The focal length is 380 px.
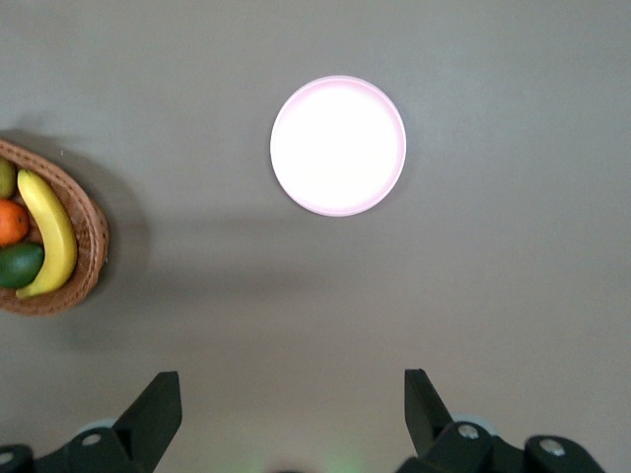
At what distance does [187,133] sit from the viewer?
1.903 ft

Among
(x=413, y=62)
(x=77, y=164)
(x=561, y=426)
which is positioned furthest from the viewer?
(x=561, y=426)

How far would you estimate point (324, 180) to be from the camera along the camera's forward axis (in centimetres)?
57.7

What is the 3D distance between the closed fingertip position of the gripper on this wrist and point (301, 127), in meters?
0.457

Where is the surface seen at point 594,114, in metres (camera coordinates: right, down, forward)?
(0.405, -0.181, 0.554)

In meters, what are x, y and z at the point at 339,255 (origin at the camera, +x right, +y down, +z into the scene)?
(0.035, 0.028, 0.607)

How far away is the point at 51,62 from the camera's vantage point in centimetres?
56.8

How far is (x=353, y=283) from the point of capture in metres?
0.615

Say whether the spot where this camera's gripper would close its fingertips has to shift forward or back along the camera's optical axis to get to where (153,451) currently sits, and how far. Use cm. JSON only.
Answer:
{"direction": "back", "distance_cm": 3.9}

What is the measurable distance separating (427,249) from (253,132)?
1.061 ft

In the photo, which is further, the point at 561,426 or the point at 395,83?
the point at 561,426

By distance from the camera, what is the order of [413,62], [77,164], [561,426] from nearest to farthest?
[413,62] → [77,164] → [561,426]

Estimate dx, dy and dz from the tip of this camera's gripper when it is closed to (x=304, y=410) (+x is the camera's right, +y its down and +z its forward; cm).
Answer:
(-1.3, 24.0, 49.7)

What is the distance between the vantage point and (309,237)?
0.604 metres

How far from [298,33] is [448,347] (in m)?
0.542

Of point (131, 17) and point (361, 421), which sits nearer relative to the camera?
point (131, 17)

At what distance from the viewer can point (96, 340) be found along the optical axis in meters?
0.651

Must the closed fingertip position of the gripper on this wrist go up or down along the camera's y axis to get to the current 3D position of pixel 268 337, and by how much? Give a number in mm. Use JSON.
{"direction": "down", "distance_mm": 107}

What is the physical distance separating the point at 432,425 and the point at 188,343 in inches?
23.67

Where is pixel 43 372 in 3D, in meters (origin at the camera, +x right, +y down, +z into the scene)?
(-0.483, 0.238, 0.666)

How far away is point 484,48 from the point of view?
0.543 m

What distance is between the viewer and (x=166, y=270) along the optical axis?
62.3 cm

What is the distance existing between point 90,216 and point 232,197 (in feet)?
0.662

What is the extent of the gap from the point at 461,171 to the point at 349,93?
20.6cm

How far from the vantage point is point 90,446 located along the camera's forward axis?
10.0 cm

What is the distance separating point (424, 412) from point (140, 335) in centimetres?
63.4
